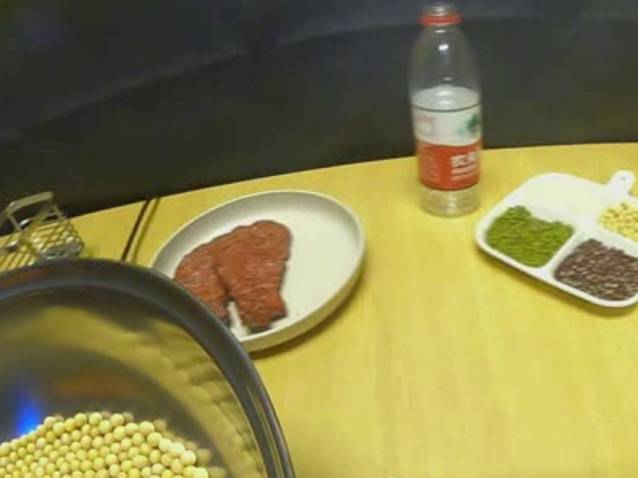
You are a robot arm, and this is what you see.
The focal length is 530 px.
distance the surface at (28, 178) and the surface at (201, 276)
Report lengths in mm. 333 mm or so.
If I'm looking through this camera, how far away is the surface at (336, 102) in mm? It's about 560 mm away.
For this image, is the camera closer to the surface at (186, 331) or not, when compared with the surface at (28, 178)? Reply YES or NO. YES
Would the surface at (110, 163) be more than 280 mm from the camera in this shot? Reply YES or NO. YES
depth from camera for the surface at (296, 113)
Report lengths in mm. Maybe 571 mm.
